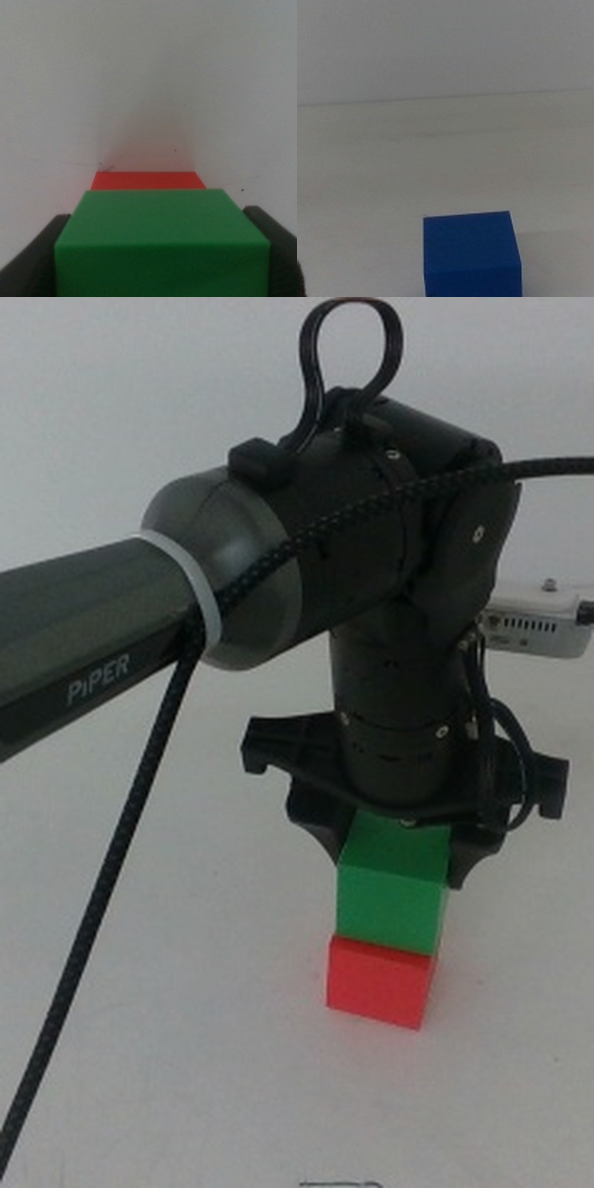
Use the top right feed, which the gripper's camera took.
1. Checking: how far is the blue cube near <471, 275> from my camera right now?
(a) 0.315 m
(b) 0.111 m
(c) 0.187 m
a
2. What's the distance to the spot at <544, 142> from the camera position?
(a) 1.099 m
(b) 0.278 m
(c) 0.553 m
c
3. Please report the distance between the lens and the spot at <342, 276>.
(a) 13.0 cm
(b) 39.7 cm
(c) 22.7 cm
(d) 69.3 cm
b
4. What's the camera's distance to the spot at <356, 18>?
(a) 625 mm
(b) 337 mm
a
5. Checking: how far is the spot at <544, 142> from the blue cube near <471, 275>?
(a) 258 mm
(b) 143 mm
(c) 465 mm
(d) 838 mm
a
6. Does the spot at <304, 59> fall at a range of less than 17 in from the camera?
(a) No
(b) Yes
a
